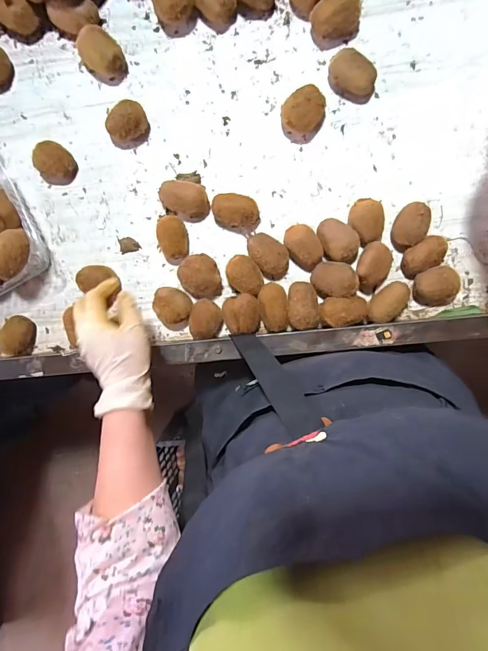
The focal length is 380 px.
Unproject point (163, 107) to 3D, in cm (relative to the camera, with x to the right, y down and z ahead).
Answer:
(-11.0, -29.9, 52.1)

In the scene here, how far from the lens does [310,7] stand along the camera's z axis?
1.571 feet

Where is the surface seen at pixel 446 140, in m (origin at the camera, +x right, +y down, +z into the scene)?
(0.268, -0.244, 0.503)

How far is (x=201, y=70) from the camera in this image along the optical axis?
514mm

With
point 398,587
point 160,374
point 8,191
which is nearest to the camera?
point 398,587

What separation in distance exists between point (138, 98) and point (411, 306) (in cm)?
47.0

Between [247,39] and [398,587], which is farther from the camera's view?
[247,39]

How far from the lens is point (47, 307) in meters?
0.551

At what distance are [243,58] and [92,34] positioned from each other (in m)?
0.197

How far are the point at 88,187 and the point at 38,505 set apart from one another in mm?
1410

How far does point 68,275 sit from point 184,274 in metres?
0.181

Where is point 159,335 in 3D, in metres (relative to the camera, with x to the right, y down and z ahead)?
(-0.121, 0.014, 0.542)

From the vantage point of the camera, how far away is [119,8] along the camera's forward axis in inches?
20.30

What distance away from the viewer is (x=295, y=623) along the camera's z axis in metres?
0.175

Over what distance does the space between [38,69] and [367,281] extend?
53.8 centimetres

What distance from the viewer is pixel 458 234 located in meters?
0.509

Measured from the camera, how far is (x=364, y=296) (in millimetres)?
517

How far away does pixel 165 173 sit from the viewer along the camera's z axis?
1.723ft

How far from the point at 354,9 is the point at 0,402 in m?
1.367

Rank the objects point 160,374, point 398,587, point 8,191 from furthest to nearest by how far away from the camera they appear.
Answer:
point 160,374 → point 8,191 → point 398,587

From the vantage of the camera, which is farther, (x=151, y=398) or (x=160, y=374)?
(x=160, y=374)

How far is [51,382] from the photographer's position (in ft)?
4.559

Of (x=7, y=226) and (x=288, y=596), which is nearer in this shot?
(x=288, y=596)
